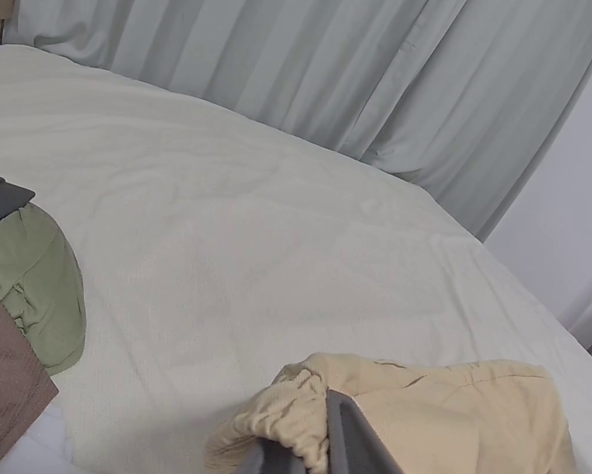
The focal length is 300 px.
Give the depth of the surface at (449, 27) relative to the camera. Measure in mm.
1079 millimetres

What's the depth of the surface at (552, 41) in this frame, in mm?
1153 millimetres

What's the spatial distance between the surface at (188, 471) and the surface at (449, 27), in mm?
1604 millimetres

